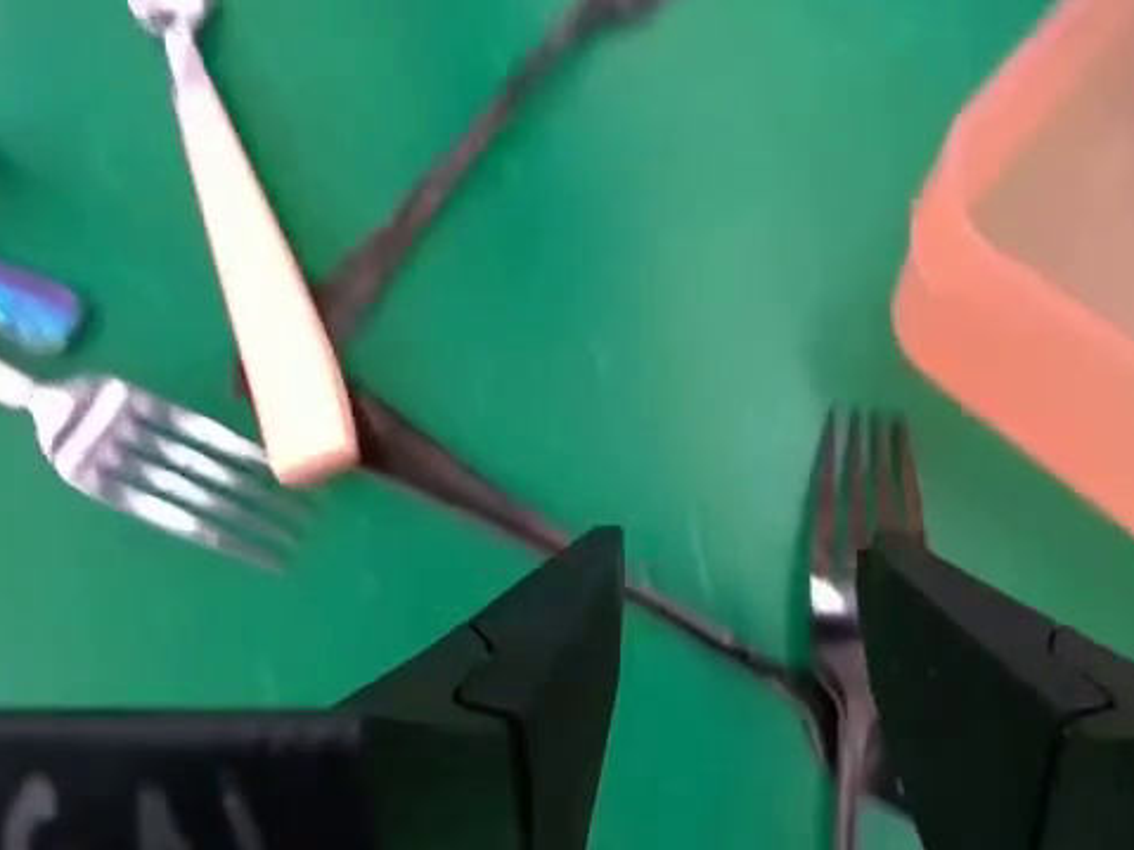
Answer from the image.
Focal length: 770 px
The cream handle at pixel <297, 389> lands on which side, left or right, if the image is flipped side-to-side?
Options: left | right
right
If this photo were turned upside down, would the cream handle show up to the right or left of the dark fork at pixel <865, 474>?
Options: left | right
right
